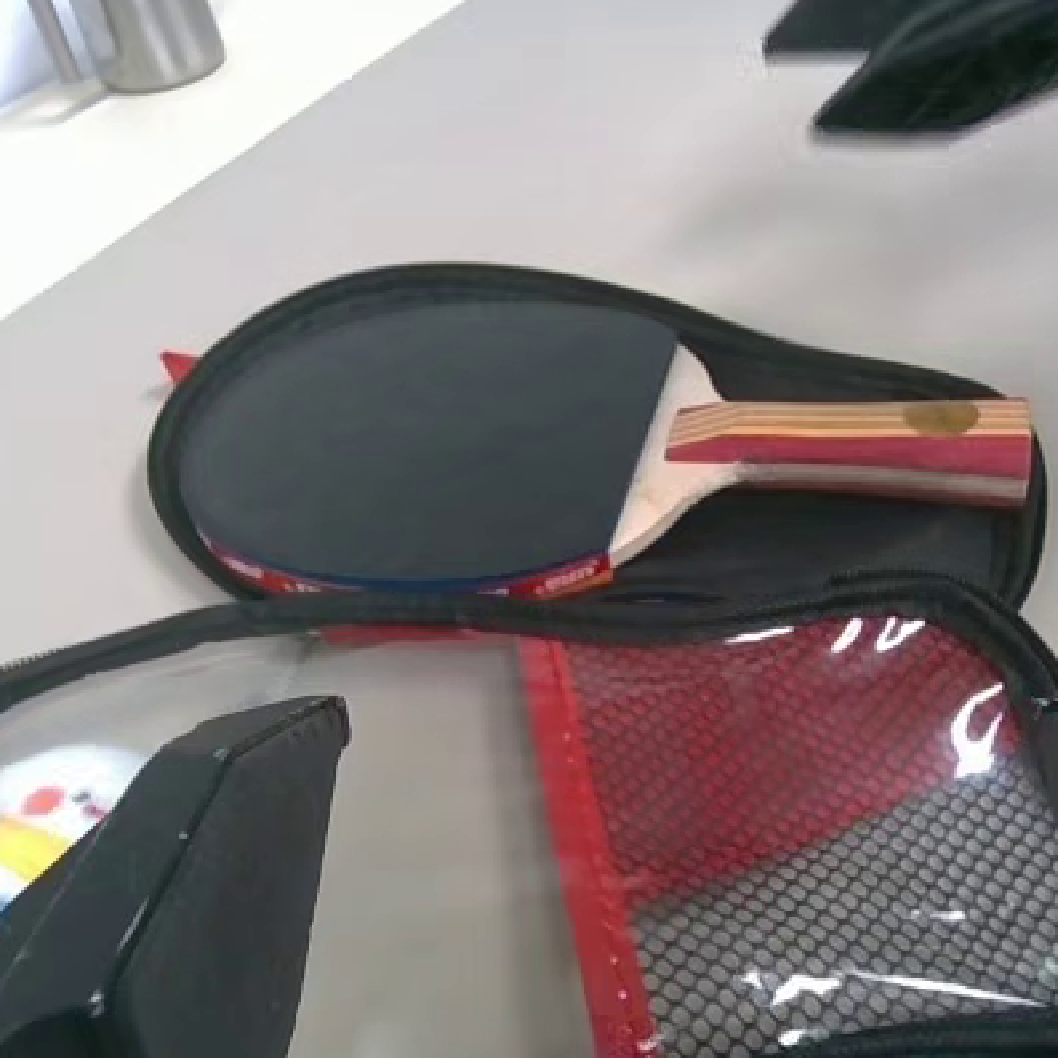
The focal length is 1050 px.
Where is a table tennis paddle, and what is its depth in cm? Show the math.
Location: (475, 443)
Edges: (179, 449), (1032, 449)
Size in the image = 1032 - 179 = 853 px
Real size ~ 24.8 cm
Depth = focal length * real size / size in the image = 1050 * 24.8 / 853 = 30.5 cm
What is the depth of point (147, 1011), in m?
0.06
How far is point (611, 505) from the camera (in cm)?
28.1
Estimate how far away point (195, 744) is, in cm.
7.9
